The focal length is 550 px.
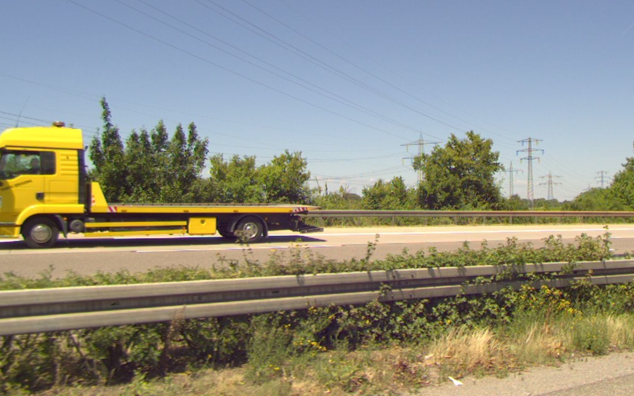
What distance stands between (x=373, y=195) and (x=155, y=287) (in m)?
26.5

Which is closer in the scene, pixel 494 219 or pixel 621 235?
pixel 621 235

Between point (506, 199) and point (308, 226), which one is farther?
point (506, 199)

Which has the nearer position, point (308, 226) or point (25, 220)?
point (25, 220)

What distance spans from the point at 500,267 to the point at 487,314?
53cm

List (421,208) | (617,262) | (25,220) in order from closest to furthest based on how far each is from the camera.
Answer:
(617,262)
(25,220)
(421,208)

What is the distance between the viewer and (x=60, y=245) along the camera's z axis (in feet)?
47.5

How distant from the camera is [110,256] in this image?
41.3ft

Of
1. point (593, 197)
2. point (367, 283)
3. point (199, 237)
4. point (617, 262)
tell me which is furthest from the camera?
point (593, 197)

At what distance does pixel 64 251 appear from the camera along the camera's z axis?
43.2ft

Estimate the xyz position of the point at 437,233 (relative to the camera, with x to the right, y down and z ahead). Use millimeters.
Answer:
(4384, 1258, 19880)

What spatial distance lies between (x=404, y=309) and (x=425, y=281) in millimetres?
374

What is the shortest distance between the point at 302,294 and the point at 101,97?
24.3 m

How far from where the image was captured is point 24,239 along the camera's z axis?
35.6 feet

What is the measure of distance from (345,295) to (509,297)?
2133 mm

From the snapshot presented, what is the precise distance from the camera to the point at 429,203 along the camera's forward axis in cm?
3248

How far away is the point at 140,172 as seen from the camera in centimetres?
1560

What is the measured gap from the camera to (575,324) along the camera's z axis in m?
5.69

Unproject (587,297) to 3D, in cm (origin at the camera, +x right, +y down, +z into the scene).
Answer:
(339, 120, 671)

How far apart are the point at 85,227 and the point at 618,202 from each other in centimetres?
3799

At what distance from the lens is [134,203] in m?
15.5

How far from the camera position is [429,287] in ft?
18.8

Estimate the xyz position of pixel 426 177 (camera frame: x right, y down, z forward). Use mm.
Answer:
(6622, -1164, 32941)
